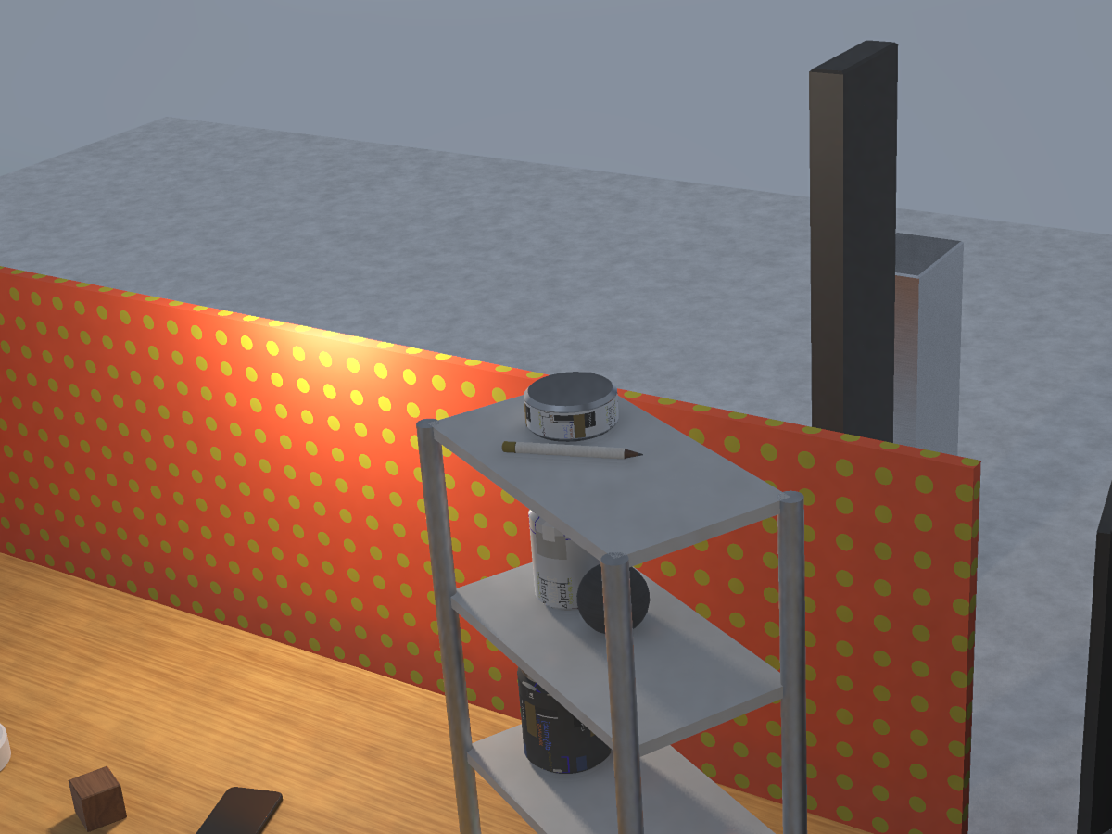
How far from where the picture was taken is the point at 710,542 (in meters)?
2.006

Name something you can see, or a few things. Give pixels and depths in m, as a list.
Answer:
- cube [97, 799]: 2.035 m
- can [571, 406]: 1.595 m

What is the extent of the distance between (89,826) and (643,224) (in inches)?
172.90

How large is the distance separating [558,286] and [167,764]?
12.046 ft

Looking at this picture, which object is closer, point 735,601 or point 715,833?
point 715,833

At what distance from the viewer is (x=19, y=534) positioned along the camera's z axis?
9.035ft

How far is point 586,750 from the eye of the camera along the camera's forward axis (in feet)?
5.734

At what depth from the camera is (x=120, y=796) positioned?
2050mm

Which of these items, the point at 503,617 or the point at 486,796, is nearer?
the point at 503,617

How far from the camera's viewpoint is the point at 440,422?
1.667 metres

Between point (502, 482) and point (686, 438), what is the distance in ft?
0.562

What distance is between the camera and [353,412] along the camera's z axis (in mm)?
2244

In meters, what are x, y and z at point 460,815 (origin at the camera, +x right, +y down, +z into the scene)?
(-0.098, 0.406, 1.840)

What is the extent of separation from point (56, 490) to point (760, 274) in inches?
132.64

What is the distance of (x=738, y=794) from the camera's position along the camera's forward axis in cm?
202.9

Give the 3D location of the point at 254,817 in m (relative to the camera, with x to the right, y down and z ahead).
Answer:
(-0.341, 0.452, 2.035)

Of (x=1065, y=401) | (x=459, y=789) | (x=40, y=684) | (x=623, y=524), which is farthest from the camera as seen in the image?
(x=1065, y=401)

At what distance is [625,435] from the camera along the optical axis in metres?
1.613
